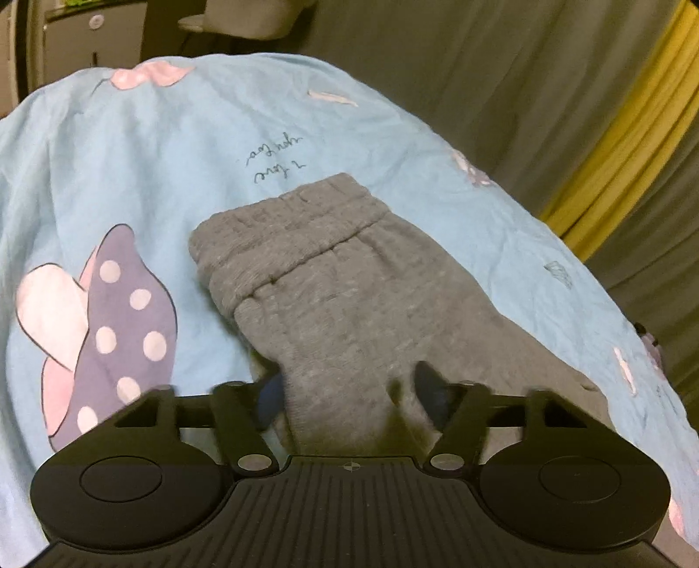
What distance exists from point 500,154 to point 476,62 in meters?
0.35

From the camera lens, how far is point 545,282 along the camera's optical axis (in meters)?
0.35

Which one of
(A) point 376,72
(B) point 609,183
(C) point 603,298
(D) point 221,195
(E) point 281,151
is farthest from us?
(A) point 376,72

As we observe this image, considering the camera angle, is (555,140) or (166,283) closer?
(166,283)

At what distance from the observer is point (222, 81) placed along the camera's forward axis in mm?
308

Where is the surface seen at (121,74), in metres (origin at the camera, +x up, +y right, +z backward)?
(0.247, -0.265, -0.240)

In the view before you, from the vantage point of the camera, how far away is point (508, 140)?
3.205ft

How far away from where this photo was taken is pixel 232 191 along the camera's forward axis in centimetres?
22.4

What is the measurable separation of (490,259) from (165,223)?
299 millimetres

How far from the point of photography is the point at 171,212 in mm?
192

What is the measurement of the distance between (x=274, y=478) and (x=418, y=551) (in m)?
0.03

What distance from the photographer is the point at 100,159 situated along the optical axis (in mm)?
182

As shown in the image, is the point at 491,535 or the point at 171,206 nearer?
the point at 491,535

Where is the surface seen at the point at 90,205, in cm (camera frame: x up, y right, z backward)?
(5.9, -17.8, -16.3)

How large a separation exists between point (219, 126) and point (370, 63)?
1.11m

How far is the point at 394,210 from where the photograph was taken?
297mm

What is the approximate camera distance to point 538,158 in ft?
3.09
